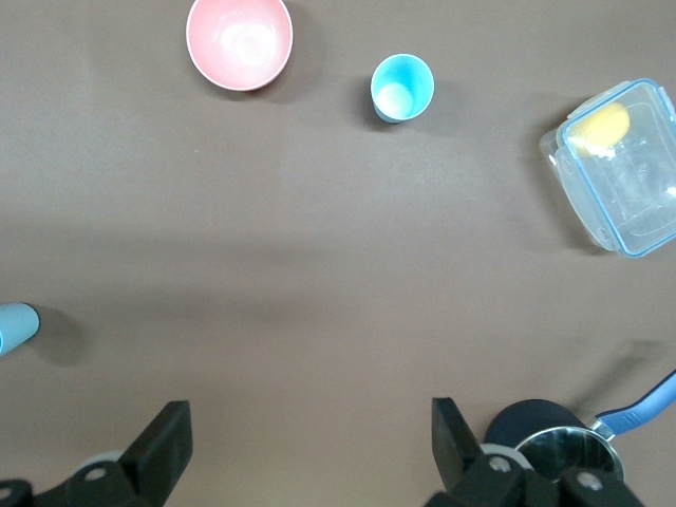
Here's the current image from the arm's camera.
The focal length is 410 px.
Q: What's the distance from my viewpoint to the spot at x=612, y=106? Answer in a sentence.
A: The spot at x=612, y=106 is at a depth of 20.5 inches.
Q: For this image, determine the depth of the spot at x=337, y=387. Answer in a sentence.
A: The camera's distance to the spot at x=337, y=387 comes out to 24.8 inches.
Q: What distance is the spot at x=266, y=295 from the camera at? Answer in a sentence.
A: In this image, the depth of the spot at x=266, y=295 is roughly 24.0 inches.
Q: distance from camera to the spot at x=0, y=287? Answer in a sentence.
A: The range from the camera to the spot at x=0, y=287 is 23.9 inches.
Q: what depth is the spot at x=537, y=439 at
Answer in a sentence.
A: The depth of the spot at x=537, y=439 is 22.1 inches.
